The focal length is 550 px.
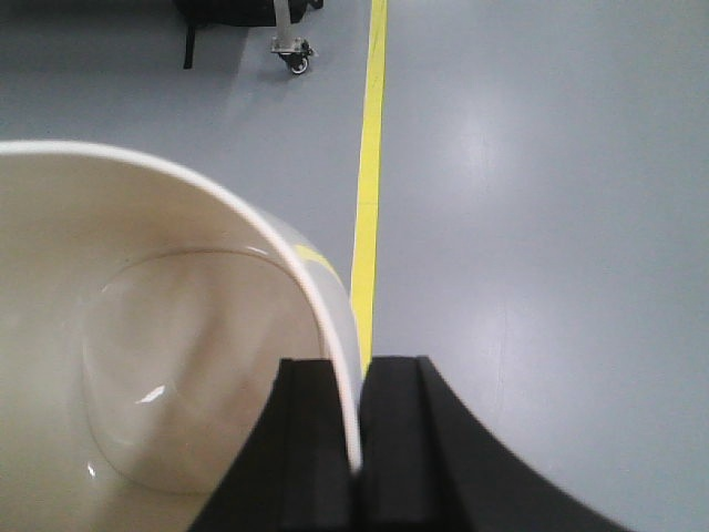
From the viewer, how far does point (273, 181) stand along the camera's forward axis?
61.45 inches

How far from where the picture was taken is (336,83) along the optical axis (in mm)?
1795

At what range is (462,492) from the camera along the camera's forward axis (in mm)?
74

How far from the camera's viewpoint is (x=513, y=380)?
119.2 cm

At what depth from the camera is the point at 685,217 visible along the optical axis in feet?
4.760

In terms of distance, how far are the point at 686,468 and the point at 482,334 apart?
1.517 feet

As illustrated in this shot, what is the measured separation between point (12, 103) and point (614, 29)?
2.031m

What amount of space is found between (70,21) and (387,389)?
2.330 meters

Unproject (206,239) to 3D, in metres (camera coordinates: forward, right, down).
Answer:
(0.189, -0.051, -0.003)

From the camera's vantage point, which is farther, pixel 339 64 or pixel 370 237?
pixel 339 64

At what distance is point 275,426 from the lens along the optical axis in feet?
0.311

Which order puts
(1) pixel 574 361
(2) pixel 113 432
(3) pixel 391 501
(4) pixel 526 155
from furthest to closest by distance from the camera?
(4) pixel 526 155 → (1) pixel 574 361 → (2) pixel 113 432 → (3) pixel 391 501

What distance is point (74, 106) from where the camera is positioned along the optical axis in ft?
5.749

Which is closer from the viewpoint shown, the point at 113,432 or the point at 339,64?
the point at 113,432

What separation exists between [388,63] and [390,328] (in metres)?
1.016

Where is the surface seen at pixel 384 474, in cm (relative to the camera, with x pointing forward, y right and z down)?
(8.9, 0.5, 3.7)

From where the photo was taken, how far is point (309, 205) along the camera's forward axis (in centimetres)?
150.0

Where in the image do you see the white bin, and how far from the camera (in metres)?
(144,366), 0.204 metres
